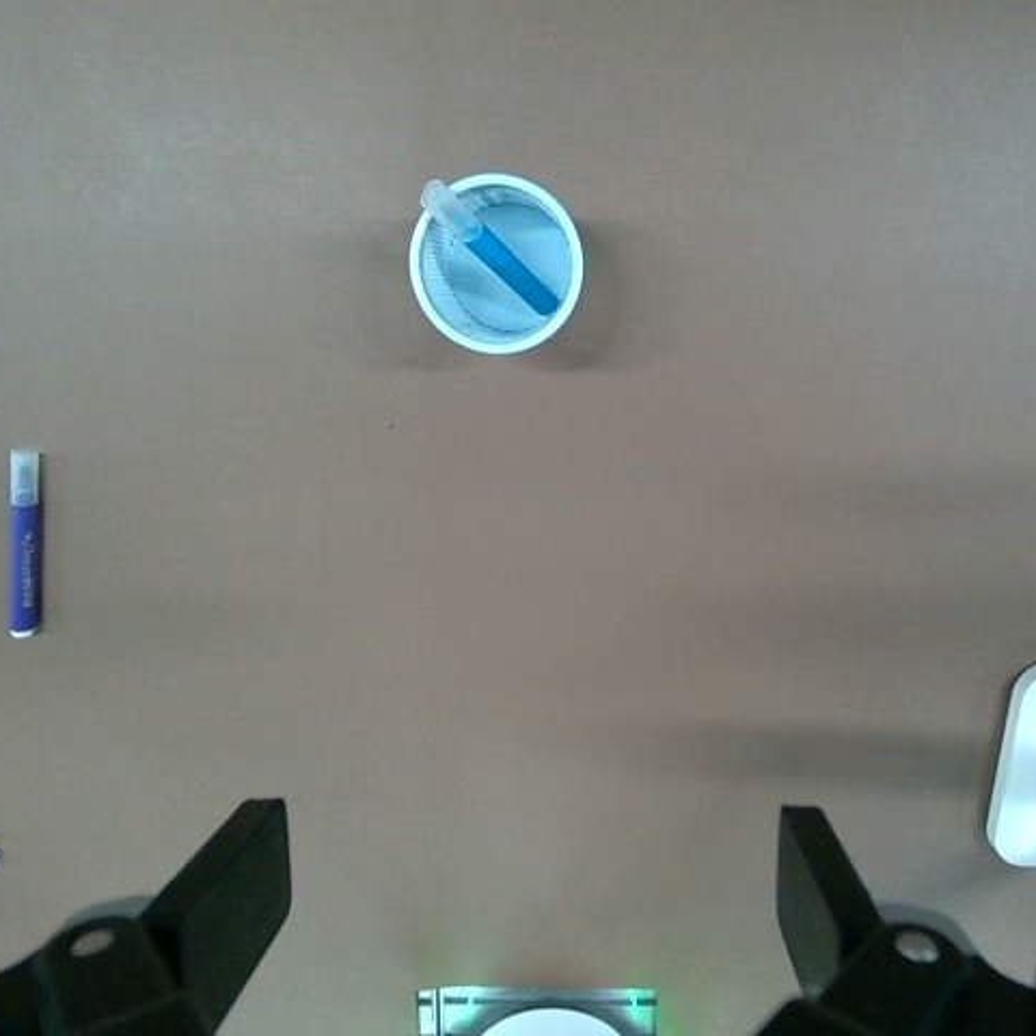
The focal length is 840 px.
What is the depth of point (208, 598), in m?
0.579
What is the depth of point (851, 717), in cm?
61.4
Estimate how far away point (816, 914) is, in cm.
12.1
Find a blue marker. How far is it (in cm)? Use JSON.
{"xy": [22, 458], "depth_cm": 54.5}
